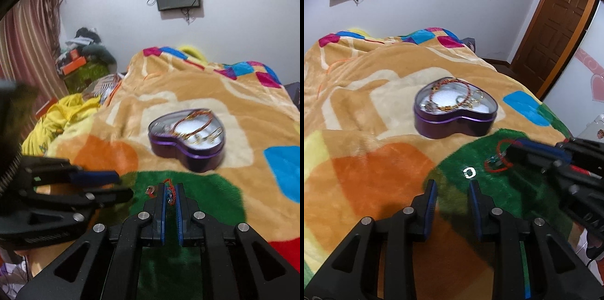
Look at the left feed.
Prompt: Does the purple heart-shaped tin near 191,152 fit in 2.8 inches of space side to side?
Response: no

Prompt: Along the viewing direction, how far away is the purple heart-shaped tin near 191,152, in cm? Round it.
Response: approx. 15 centimetres

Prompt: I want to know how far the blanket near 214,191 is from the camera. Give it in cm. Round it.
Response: approx. 14 centimetres

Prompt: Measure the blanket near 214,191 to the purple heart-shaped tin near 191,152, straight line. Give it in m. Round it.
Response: approx. 0.05 metres

